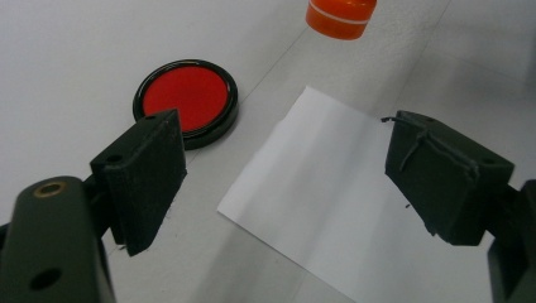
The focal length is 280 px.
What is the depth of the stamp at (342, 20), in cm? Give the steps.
Physical span ≈ 2.4 cm
Edges: (306, 20), (368, 20)
Apparent span = 368 - 306 = 62 px
Distance from the camera = focal length × physical span / apparent span = 280 × 2.4 / 62 = 10.8 cm
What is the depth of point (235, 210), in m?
0.156
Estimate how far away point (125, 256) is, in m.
0.145
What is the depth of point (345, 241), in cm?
14.8
